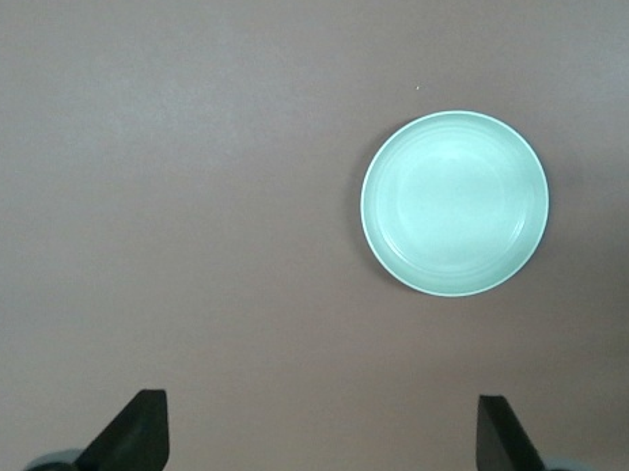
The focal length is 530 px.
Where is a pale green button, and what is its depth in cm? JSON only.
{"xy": [455, 186], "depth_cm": 53.1}
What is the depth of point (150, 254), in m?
0.55
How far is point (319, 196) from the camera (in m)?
0.54
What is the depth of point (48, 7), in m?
0.52
